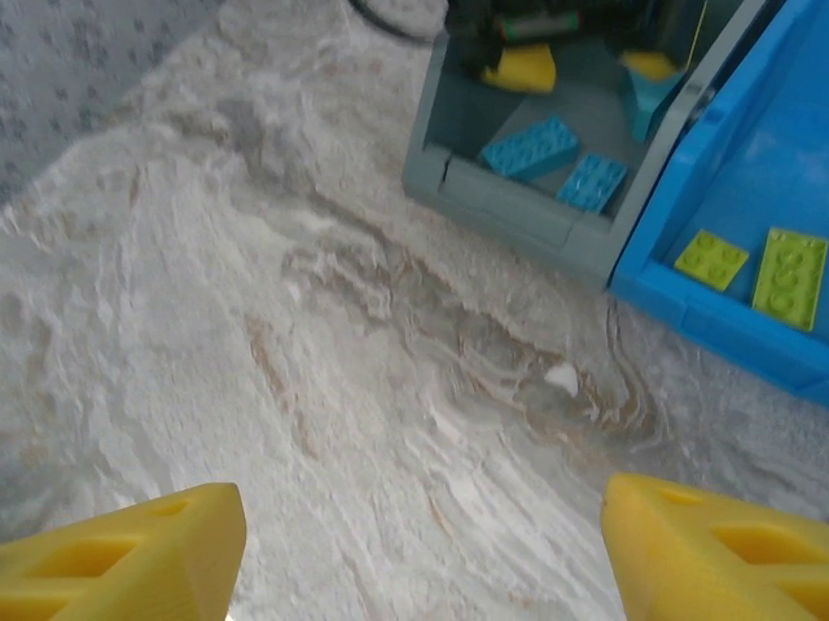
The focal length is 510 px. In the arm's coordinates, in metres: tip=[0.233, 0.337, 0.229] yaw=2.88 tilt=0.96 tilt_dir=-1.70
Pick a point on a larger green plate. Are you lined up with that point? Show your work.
Larger green plate: pixel (790, 276)
Going straight down, the gripper lands at: (495, 559)
Error right in the image ≈ 0.190 m
Error up in the image ≈ 0.147 m
Image right, in the arm's axes = (cos(yaw), sin(yaw)) = (cos(2.88), sin(2.88)) = (-0.966, 0.259)
Image up, in the arm's axes = (-sin(yaw), cos(yaw)) = (-0.259, -0.966)
Move = error right * image right + error up * image up = 0.190 * (-0.966, 0.259) + 0.147 * (-0.259, -0.966) = (-0.222, -0.093) m
Target = tip + move = (0.233, 0.337) + (-0.222, -0.093) = (0.011, 0.244) m
Distance to move = sqrt((-0.222)^2 + (-0.093)^2) = 0.241 m
Lined up (within 0.02 m)? 0.241 >= 0.02, so no
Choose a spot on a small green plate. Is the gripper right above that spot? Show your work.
Small green plate: pixel (709, 256)
Going straight down, the gripper lands at: (495, 559)
Error right in the image ≈ 0.145 m
Error up in the image ≈ 0.161 m
Image right, in the arm's axes = (cos(yaw), sin(yaw)) = (cos(2.88), sin(2.88)) = (-0.966, 0.259)
Image up, in the arm's axes = (-sin(yaw), cos(yaw)) = (-0.259, -0.966)
Move = error right * image right + error up * image up = 0.145 * (-0.966, 0.259) + 0.161 * (-0.259, -0.966) = (-0.182, -0.118) m
Target = tip + move = (0.233, 0.337) + (-0.182, -0.118) = (0.051, 0.219) m
Distance to move = sqrt((-0.182)^2 + (-0.118)^2) = 0.217 m
Lined up (within 0.02 m)? 0.217 >= 0.02, so no
